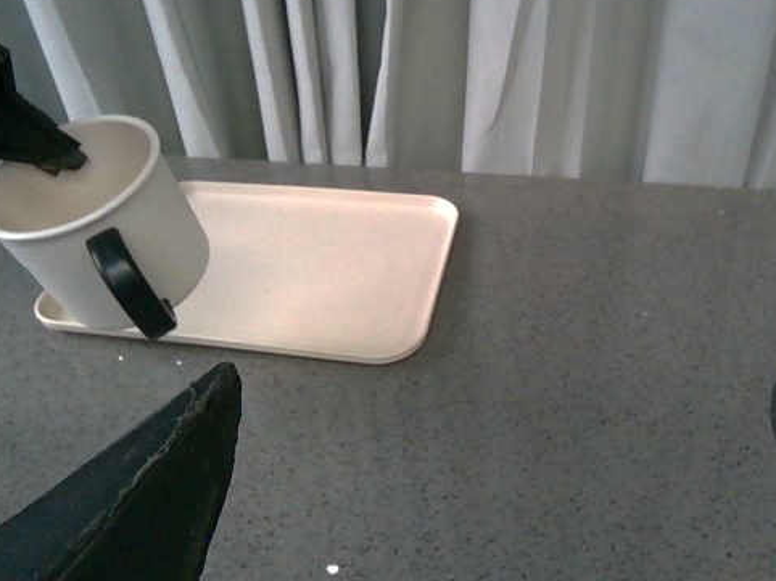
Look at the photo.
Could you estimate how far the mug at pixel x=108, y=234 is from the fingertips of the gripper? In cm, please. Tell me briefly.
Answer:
The fingertips are 29.0 cm from the mug at pixel x=108, y=234.
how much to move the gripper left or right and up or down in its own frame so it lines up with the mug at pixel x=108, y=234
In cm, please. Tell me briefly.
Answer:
It's 18.4 cm to the left and 8.9 cm down.
